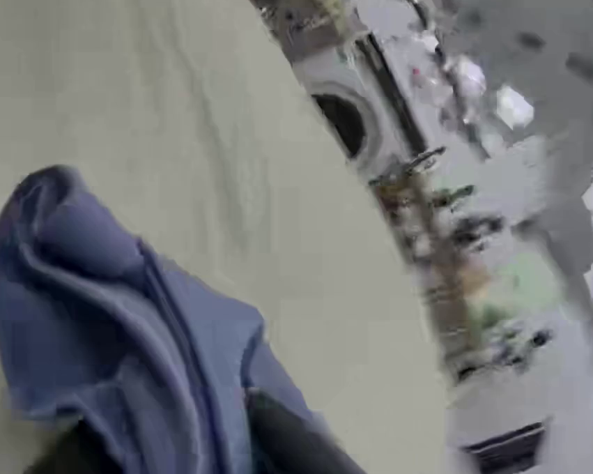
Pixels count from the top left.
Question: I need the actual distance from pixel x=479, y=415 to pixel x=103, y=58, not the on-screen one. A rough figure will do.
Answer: 537 cm

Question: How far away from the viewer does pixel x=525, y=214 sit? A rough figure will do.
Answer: 666 cm

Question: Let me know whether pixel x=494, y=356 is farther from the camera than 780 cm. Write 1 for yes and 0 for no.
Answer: 0

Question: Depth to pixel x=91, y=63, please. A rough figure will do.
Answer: 21 cm

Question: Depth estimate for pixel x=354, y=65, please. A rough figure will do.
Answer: 140 cm

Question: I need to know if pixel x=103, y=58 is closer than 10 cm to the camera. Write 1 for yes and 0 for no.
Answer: 0

